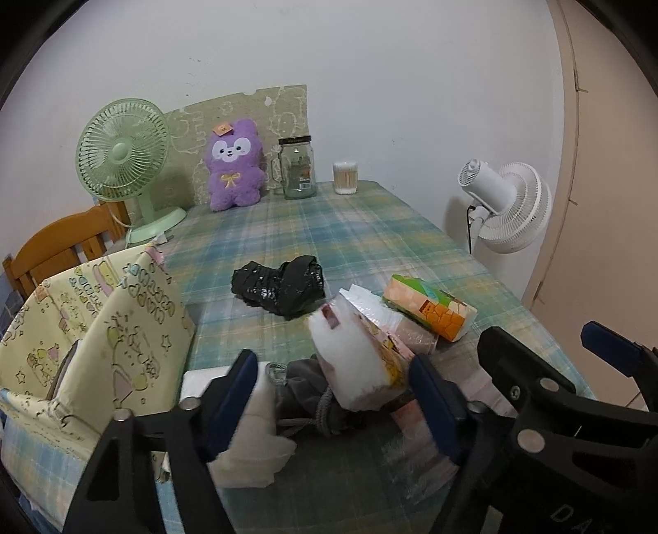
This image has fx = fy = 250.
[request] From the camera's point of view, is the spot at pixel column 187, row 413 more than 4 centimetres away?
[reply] Yes
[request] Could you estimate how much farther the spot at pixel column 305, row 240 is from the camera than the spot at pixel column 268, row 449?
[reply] 25.1 centimetres
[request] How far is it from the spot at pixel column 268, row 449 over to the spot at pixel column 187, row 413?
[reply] 6.4 centimetres
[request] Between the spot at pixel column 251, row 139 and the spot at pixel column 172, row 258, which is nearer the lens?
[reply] The spot at pixel column 172, row 258
